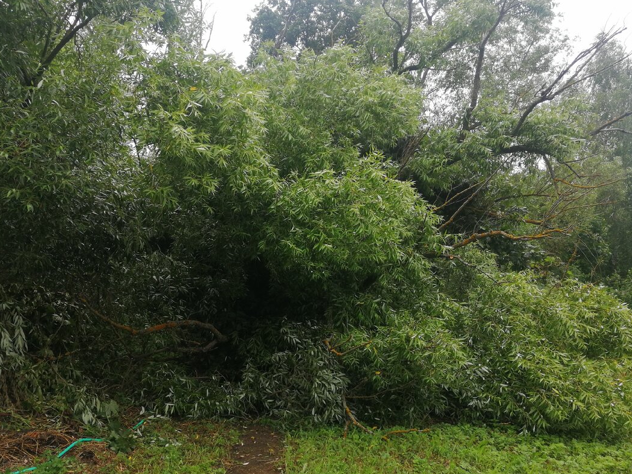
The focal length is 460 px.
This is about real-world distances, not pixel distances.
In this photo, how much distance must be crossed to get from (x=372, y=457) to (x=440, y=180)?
500 centimetres

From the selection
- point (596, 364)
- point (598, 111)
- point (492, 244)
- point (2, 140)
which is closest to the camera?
point (2, 140)

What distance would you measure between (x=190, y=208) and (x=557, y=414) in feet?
14.0

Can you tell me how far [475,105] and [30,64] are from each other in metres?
7.18

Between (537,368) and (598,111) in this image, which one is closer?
(537,368)

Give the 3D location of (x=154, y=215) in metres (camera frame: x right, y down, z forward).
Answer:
(-1.82, -0.24, 5.13)

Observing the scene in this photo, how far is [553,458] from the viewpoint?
398 cm

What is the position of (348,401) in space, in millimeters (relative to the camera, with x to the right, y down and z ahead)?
(365, 1836, 5129)

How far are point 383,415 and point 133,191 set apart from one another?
361cm

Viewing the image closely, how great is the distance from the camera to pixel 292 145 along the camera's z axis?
5.55 meters

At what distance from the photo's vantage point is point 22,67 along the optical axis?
359 centimetres

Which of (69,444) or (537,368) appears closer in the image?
(69,444)

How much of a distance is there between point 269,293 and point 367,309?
143 centimetres

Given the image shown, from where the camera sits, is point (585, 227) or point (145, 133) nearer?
point (145, 133)

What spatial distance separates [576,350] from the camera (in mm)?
5285

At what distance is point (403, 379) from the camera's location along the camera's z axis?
15.5 ft

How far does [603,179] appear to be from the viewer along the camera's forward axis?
42.1ft

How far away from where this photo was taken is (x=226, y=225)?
16.7ft

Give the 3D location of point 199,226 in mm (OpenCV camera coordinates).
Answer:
(-1384, -121, 5441)

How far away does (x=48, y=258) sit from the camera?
4.20 meters

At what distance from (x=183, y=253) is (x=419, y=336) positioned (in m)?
3.15

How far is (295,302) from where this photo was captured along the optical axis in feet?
18.6

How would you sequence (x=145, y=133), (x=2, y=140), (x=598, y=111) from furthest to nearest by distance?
(x=598, y=111), (x=145, y=133), (x=2, y=140)
